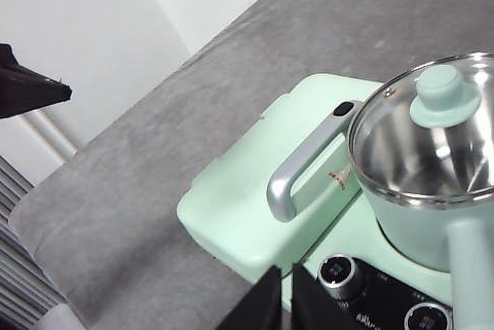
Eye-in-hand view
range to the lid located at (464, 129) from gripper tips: 26 centimetres.
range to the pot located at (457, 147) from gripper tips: 26 centimetres.
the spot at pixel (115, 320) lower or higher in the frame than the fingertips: Lower.
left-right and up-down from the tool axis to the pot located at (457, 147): Right by 13 centimetres, down by 4 centimetres.
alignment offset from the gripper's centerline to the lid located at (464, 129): Right by 13 centimetres, down by 2 centimetres.
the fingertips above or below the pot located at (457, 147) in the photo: Below.
